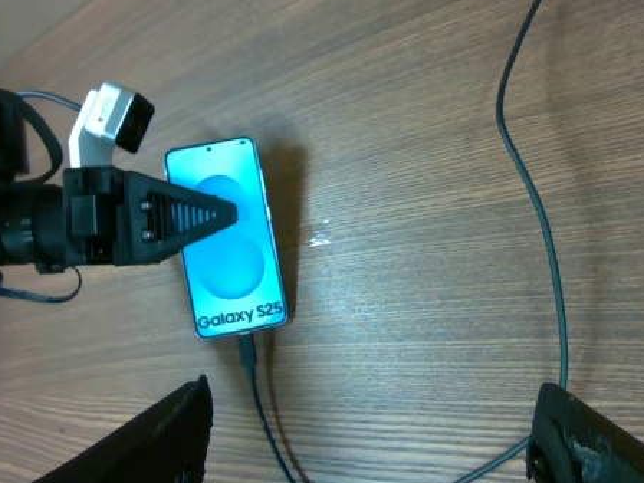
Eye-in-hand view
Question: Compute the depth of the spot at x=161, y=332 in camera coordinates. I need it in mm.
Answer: 445 millimetres

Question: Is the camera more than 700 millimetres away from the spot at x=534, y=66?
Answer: no

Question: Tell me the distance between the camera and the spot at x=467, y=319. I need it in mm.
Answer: 279 millimetres

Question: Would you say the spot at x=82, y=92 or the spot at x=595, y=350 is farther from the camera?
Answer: the spot at x=82, y=92

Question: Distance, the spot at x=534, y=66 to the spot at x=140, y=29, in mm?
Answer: 464 millimetres

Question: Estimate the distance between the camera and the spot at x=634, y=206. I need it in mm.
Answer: 234 millimetres

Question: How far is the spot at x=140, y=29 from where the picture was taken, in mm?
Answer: 560 millimetres

